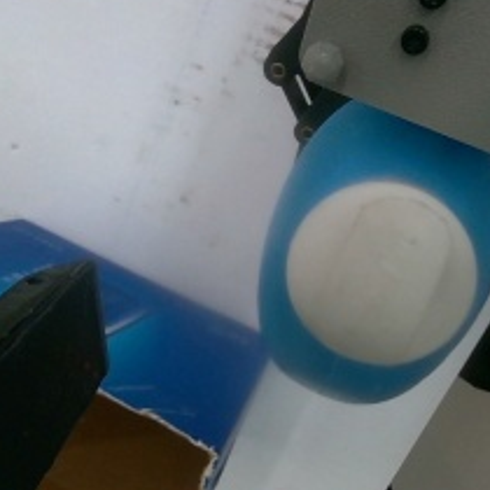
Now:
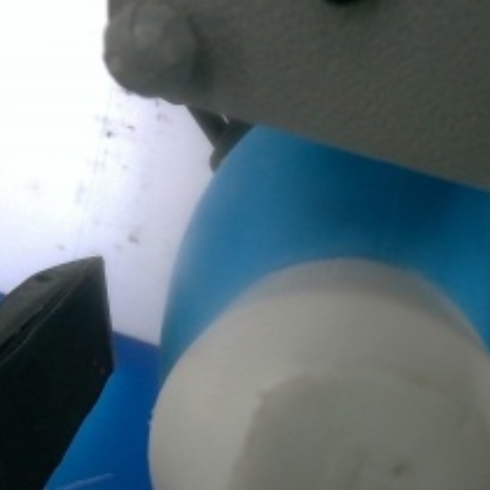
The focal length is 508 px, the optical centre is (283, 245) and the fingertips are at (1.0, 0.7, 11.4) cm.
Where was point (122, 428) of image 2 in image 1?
[161, 355]
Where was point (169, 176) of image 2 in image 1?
[224, 146]
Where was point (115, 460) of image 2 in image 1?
[155, 376]
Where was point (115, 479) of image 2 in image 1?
[155, 390]
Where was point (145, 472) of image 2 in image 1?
[181, 391]
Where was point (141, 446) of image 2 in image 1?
[177, 372]
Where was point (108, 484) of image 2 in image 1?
[149, 392]
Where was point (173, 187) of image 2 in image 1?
[227, 157]
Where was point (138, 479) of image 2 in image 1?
[172, 392]
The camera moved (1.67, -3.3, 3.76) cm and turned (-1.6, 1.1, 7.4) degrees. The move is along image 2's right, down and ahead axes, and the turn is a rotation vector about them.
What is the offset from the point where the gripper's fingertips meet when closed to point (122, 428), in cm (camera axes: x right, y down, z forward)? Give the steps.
Match in image 1: (161, 355)
Lens distortion: small
Without the rotation = (161, 355) rotated by (1.6, -1.1, -7.4) degrees = (166, 356)
Parallax in y = 356 - 428 = -72 px
Pixels from centre = 356 - 245 = 111 px
Depth = (focal length * move down - pixels from centre * move ahead) / parallax = (508 * (-3.3) - 111 * 3.76) / (-72) = (-1676.4 - 417.36) / (-72) = -2093.76 / (-72) = 29.1 cm
Right of the camera = (x - centre x) * depth / focal length = (122 - 283) * 29.1 / 508 = -9.2 cm
Down from the camera = (y - centre y) * depth / focal length = (428 - 245) * 29.1 / 508 = 10.5 cm
From the fingertips = (right, down, depth) - fingertips = (-9.2, 10.5, 29.1) - (1.0, 0.7, 11.4) = (-10.2, 9.8, 17.7) cm
Would the fingertips close on that exact spot? no
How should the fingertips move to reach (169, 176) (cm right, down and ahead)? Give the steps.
Match in image 1: (224, 146)
Lens distortion: small
Without the rotation = (224, 146) rotated by (1.6, -1.1, -7.4) degrees = (200, 140)
Parallax in y = 140 - 176 = -36 px
Pixels from centre = 140 - 245 = -105 px
Depth = (focal length * move down - pixels from centre * move ahead) / parallax = (508 * (-3.3) - (-105) * 3.76) / (-36) = (-1676.4 - (-394.8)) / (-36) = -1281.6 / (-36) = 35.6 cm
Right of the camera = (x - centre x) * depth / focal length = (169 - 283) * 35.6 / 508 = -8.0 cm
Down from the camera = (y - centre y) * depth / focal length = (176 - 245) * 35.6 / 508 = -4.8 cm
From the fingertips = (right, down, depth) - fingertips = (-8.0, -4.8, 35.6) - (1.0, 0.7, 11.4) = (-9.0, -5.5, 24.2) cm
Would the fingertips close on that exact spot? no
